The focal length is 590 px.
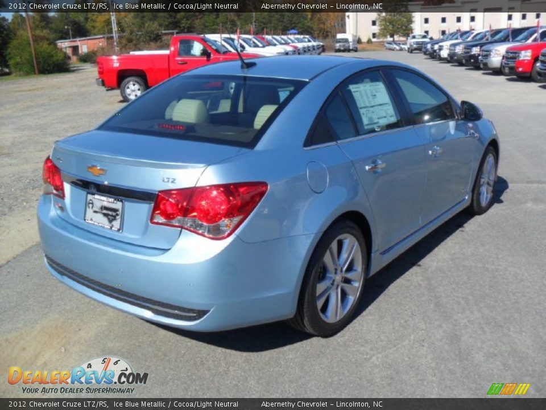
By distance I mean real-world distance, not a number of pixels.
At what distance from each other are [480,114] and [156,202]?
3.62m

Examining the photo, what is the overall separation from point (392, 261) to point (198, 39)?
1395 centimetres

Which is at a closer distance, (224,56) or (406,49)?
(224,56)

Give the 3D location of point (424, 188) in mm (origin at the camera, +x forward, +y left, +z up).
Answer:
(4617, -1191, 127)

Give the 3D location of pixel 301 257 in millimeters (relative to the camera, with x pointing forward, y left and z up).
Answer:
(3277, -160, -293)

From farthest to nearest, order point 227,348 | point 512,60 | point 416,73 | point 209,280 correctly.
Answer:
point 512,60 > point 416,73 > point 227,348 > point 209,280

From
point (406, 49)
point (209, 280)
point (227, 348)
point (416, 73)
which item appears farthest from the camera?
point (406, 49)

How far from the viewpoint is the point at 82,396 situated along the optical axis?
3232mm

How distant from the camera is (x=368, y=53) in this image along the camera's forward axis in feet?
180

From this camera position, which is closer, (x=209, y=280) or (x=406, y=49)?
(x=209, y=280)

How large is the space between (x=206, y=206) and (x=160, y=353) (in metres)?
1.14

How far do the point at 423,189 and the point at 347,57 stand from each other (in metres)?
1.19

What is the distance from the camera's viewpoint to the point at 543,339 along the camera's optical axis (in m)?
3.64

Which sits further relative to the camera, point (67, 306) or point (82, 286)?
point (67, 306)

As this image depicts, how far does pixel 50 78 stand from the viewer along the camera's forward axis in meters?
35.0

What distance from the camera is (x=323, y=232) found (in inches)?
135

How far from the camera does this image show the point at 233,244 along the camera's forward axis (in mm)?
2990

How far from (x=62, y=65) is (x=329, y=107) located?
42.2 meters

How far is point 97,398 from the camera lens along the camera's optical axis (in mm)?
3227

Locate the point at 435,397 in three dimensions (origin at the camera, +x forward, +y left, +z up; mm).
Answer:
(3119, -865, -1019)

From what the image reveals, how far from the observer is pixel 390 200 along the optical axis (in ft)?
13.5

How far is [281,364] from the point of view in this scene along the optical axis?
344 centimetres

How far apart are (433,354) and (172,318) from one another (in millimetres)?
1565
